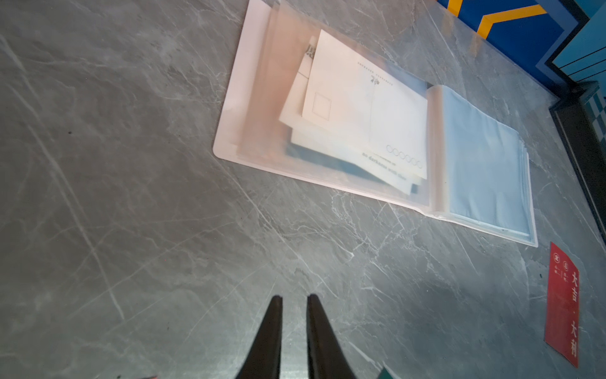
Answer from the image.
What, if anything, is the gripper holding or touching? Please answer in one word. Nothing.
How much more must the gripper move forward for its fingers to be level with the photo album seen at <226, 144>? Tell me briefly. Looks like 3.8 in.
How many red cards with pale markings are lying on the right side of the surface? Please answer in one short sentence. There is one red card on the right side.
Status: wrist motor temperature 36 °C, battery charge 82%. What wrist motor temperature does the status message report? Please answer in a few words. 36 °C.
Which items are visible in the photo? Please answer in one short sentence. An open folder with clear sleeves, a red card, a dark-edged object and some blue items lie on a grey marbled surface.
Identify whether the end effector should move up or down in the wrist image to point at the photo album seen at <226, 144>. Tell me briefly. Shift up, then it points at the photo album seen at <226, 144>.
